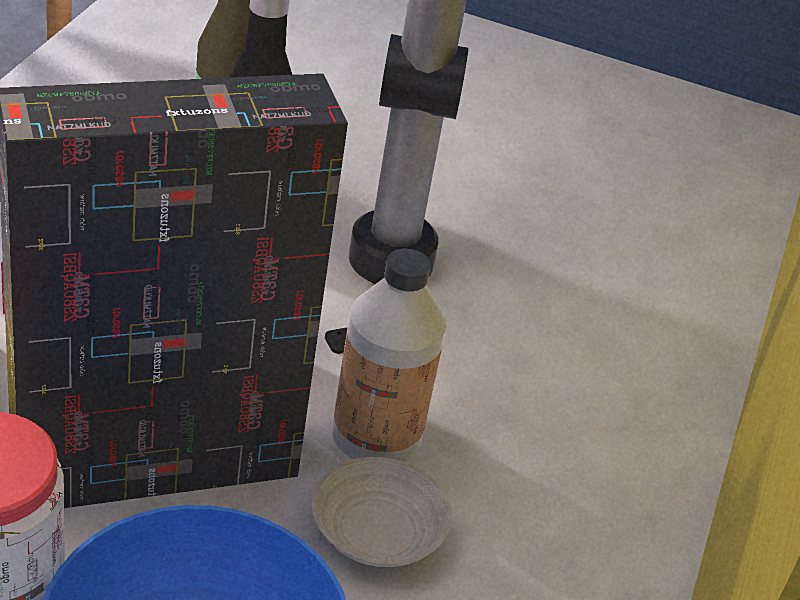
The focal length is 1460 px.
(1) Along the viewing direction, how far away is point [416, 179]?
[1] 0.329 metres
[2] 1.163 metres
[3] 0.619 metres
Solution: 2
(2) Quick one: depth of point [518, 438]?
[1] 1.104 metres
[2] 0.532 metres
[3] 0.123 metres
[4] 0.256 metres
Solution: 1
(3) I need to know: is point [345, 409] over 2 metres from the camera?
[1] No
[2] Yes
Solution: 1
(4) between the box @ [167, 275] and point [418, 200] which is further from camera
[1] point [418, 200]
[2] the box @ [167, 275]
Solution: 1
